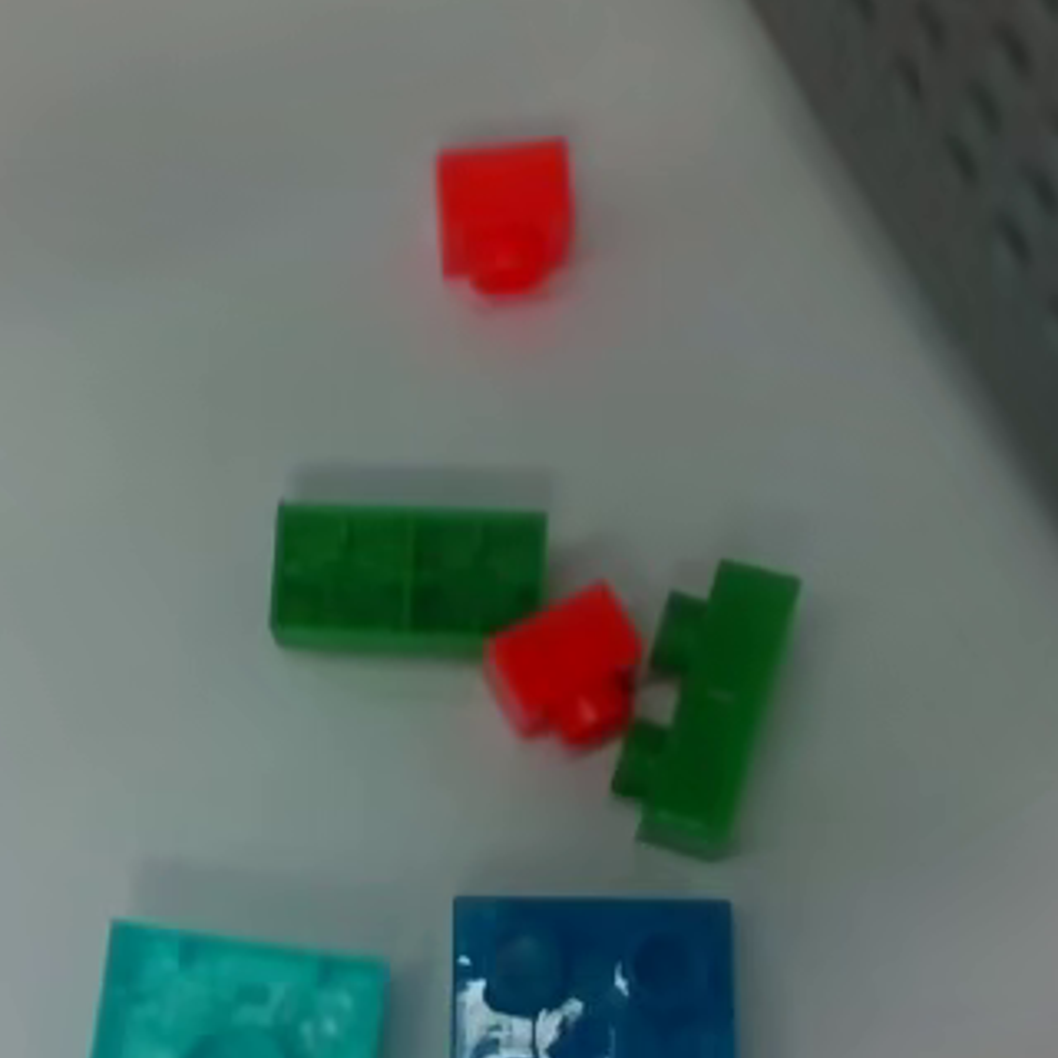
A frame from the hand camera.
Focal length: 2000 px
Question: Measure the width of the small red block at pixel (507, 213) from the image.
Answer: around 1.6cm

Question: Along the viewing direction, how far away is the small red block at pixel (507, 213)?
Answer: around 24.1cm

